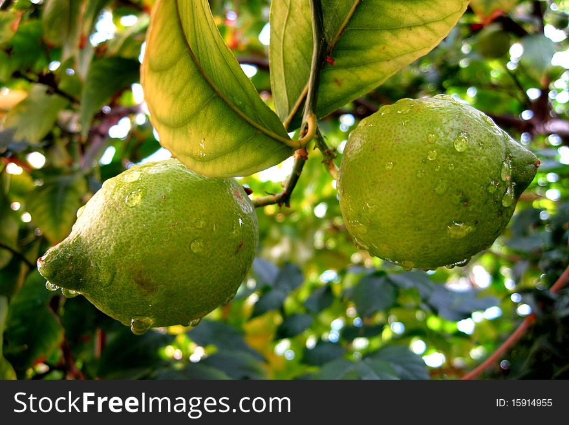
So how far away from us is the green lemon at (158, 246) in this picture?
11.4 in
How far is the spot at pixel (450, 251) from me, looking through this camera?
11.8 in
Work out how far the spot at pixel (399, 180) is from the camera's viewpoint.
11.5 in
